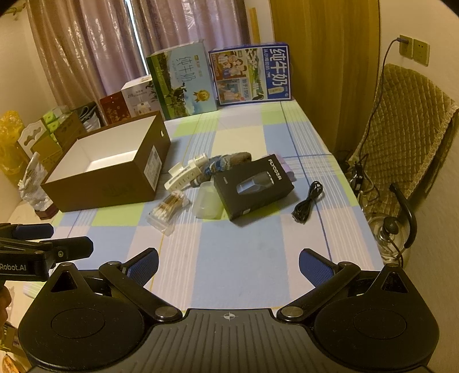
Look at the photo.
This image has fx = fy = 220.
Measured end to end, the black box at (247, 187) is approximately 5.0 inches.
The black box at (247, 187) has a width of 3.3 inches.
The scene depth at the black box at (247, 187) is 14.6 inches.
The scene depth at the matt cardboard box at (139, 93) is 26.2 inches.
